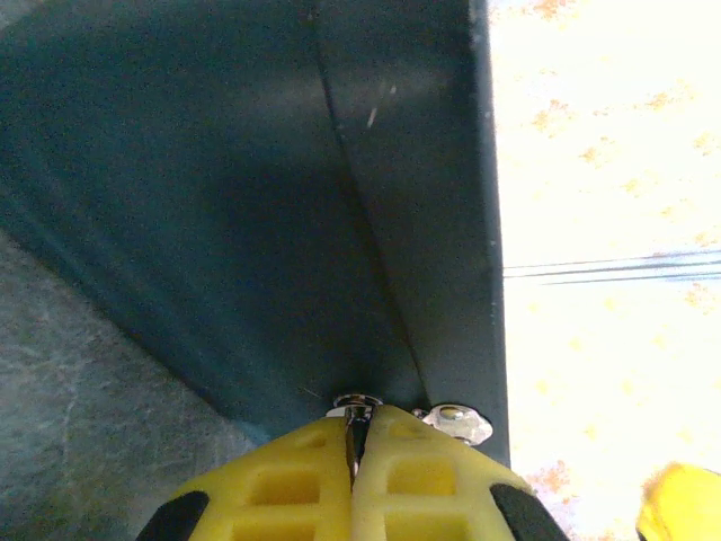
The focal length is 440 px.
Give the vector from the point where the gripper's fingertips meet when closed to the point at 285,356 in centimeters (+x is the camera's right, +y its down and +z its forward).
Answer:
(-1.6, -1.6, 0.3)

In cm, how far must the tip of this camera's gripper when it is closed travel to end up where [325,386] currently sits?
1.6

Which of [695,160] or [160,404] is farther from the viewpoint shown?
[695,160]

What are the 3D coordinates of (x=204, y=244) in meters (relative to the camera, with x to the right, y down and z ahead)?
(-0.025, -0.005, 0.072)

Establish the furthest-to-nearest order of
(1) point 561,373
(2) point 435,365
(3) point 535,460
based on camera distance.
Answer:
(1) point 561,373
(3) point 535,460
(2) point 435,365

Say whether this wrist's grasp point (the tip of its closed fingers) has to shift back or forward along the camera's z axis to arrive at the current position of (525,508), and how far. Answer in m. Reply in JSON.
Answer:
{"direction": "back", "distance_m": 0.036}

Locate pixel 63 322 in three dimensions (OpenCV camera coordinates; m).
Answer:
(-0.052, 0.009, 0.078)

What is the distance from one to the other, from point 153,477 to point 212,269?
0.052 metres

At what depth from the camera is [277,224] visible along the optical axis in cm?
6.8

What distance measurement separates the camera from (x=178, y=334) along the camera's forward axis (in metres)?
0.093

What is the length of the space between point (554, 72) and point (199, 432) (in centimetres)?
50.9

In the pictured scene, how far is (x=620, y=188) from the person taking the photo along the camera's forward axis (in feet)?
2.026

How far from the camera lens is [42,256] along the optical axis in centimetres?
7.5

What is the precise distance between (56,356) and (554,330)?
0.798m

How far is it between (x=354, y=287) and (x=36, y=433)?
0.189 feet

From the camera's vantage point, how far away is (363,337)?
0.089 metres

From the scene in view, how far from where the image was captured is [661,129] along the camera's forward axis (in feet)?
1.722

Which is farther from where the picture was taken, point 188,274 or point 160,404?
point 160,404

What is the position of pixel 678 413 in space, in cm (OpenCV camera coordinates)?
(48.1, 21.0, 65.2)

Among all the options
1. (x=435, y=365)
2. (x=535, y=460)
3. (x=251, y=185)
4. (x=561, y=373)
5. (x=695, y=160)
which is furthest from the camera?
(x=561, y=373)

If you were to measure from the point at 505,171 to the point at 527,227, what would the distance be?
14.1 cm

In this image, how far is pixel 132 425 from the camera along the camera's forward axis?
91 mm

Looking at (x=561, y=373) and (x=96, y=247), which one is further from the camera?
(x=561, y=373)

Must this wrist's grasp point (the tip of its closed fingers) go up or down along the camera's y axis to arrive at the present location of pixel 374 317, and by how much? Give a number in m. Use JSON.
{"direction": "up", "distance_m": 0.026}

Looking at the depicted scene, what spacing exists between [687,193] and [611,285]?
0.206 metres

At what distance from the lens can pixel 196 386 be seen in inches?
4.32

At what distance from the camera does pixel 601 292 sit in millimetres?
771
